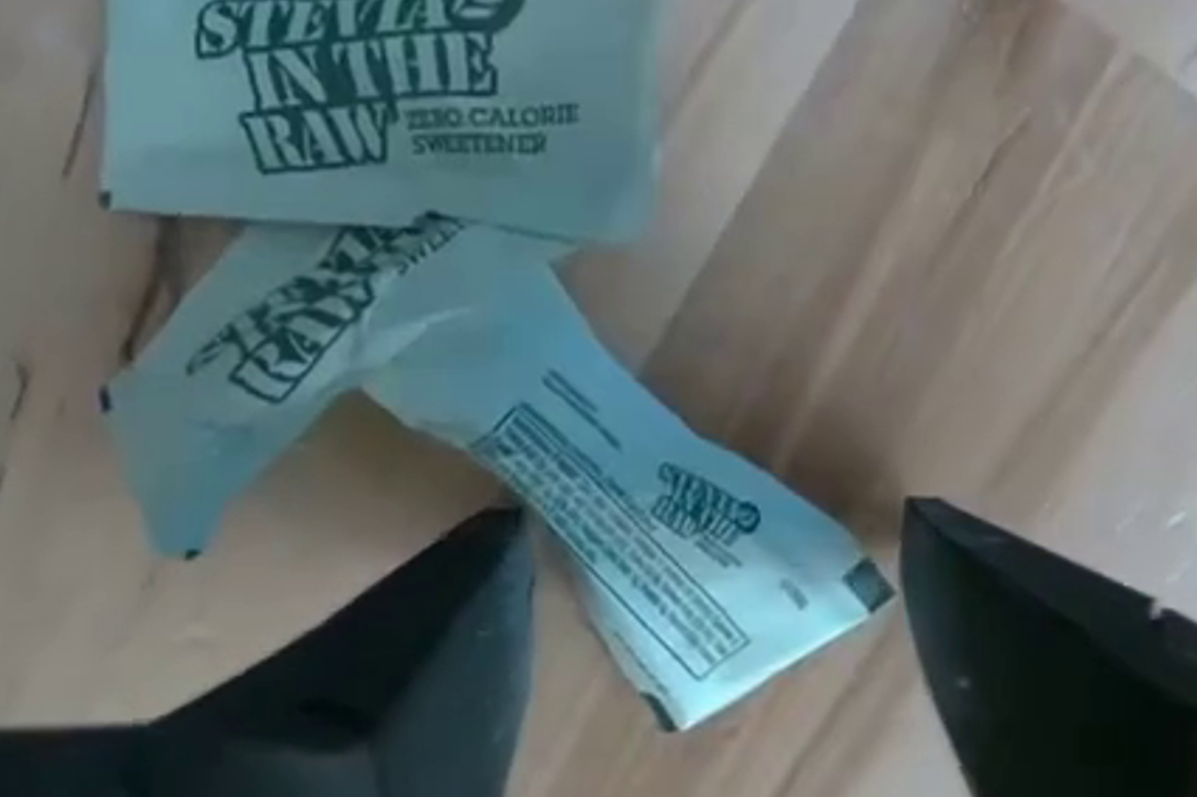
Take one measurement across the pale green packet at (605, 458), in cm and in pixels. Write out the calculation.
Actual span ≈ 5.4 cm
Opposite edges: (471, 308), (787, 663)
Span in the image = √((787 - 471)² + (663 - 308)²) = 475 px
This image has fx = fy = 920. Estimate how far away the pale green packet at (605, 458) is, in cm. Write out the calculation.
Depth = focal length · actual span / span in the image = 920 · 5.4 / 475 = 10.5 cm
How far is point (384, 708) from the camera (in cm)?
6.1
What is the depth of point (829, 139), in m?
0.10
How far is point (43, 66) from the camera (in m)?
0.09
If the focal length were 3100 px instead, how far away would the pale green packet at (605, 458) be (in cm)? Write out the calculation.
Depth = focal length · actual span / span in the image = 3100 · 5.4 / 475 = 35.2 cm
